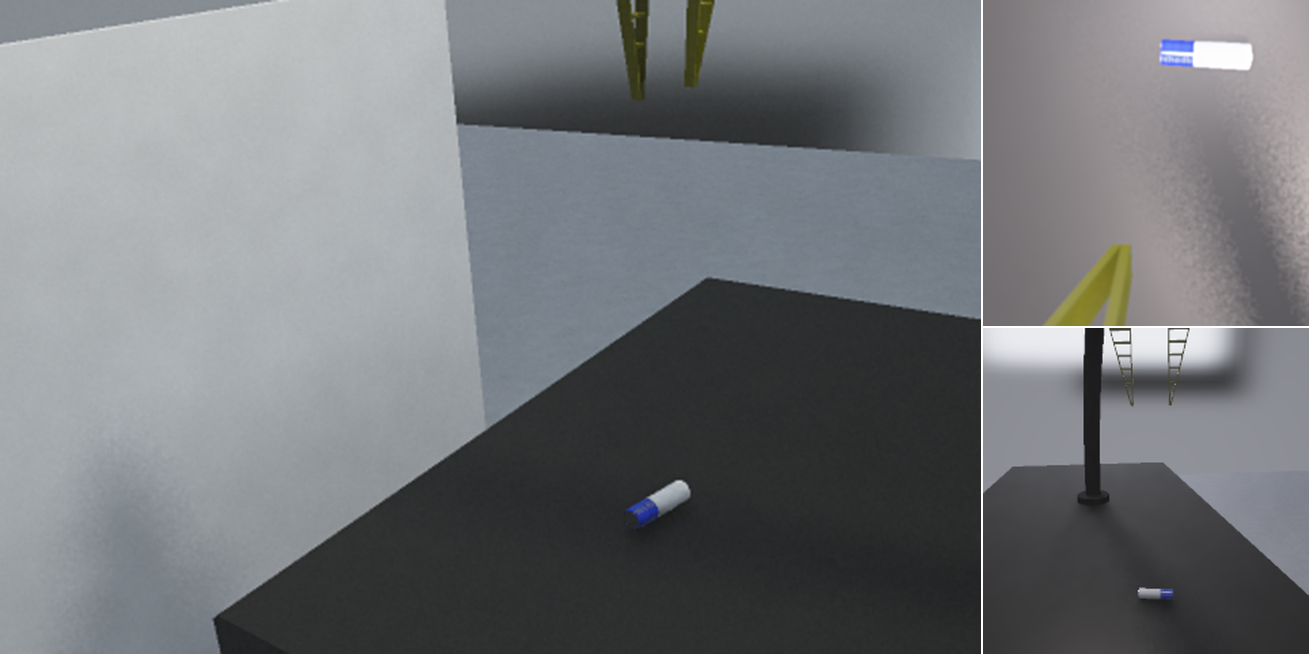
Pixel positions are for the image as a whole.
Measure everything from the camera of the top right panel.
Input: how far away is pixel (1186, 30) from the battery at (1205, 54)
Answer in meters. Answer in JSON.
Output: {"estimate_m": 0.022}
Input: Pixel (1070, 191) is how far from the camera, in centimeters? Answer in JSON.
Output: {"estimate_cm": 41.0}
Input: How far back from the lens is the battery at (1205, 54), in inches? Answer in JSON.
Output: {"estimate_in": 14.4}
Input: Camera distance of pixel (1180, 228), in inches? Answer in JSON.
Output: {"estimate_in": 16.2}
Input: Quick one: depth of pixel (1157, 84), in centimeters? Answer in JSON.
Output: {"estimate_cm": 38.8}
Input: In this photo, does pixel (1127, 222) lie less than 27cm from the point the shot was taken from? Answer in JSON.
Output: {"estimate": false}
